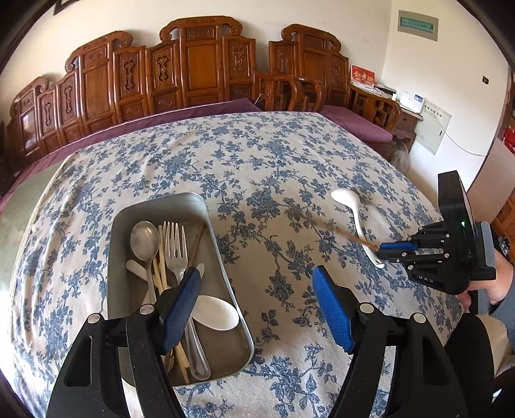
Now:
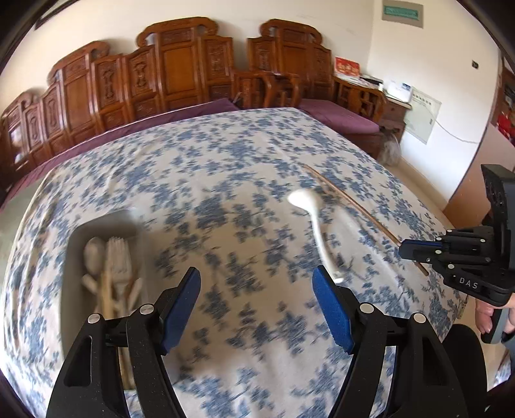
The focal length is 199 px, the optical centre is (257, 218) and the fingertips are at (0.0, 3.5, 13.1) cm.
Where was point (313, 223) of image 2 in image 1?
[354, 218]
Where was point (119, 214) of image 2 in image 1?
[176, 198]
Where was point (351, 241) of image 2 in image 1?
[383, 236]
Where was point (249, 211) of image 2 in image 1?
[298, 205]
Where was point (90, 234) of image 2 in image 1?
[138, 218]
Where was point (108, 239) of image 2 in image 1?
[160, 223]
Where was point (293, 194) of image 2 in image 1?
[336, 192]
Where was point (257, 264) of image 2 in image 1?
[313, 251]
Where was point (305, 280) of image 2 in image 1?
[353, 266]
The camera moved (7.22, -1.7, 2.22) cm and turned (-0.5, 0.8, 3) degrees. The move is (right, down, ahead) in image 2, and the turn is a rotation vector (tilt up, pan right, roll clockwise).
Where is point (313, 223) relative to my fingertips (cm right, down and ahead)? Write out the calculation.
Same point in image 1: (354, 218)
Lens distortion: too large to triangulate
Estimated depth ≈ 27.0 cm
Right of the camera ≈ 7.8 cm
Down from the camera ≈ 0.6 cm
From the fingertips = (right, down, depth) − fingertips = (7.8, 0.6, 27.0) − (0.0, 3.5, 13.1) = (7.8, -2.9, 13.9) cm
Is that point where the fingertips would close? no
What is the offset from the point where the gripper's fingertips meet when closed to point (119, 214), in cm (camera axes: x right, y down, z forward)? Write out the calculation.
Same point in image 1: (176, 198)
Lens distortion: too large to triangulate
Estimated depth ≈ 21.1 cm
Right of the camera ≈ -17.7 cm
Down from the camera ≈ -0.5 cm
From the fingertips = (right, down, depth) − fingertips = (-17.7, -0.5, 21.1) − (0.0, 3.5, 13.1) = (-17.7, -4.0, 8.0) cm
Is that point where the fingertips would close? no
